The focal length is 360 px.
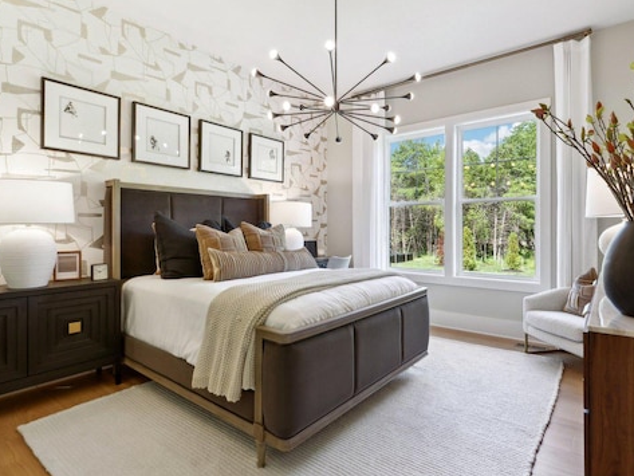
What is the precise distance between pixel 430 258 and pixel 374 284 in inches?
88.2

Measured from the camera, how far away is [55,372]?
2362mm

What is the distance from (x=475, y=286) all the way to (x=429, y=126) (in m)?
1.93

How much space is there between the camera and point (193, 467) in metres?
1.71

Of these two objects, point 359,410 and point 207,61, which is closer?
point 359,410

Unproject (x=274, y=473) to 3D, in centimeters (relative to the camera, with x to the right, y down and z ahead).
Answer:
(-20, 109, 165)

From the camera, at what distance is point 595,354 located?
0.92 metres

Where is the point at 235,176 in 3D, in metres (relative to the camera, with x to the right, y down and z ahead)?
(-0.90, -0.69, 3.98)

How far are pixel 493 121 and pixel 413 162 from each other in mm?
1023

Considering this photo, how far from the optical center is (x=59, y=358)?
2.38 meters

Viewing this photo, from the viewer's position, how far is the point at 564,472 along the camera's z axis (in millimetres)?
1632

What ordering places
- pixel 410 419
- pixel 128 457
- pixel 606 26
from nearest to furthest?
1. pixel 128 457
2. pixel 410 419
3. pixel 606 26

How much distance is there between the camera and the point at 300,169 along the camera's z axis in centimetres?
479

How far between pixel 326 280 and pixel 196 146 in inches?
87.2

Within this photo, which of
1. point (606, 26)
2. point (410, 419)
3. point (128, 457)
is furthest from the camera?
point (606, 26)

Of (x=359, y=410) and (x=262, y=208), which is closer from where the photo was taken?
(x=359, y=410)

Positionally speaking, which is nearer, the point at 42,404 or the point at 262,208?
the point at 42,404

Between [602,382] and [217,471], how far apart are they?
1.60m

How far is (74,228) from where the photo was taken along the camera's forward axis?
2839 millimetres

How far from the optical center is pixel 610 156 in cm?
110

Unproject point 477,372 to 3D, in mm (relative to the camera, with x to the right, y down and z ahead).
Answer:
(1278, 1062, 2783)

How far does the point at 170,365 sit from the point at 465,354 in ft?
8.05

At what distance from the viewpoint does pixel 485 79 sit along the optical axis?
3.83 meters
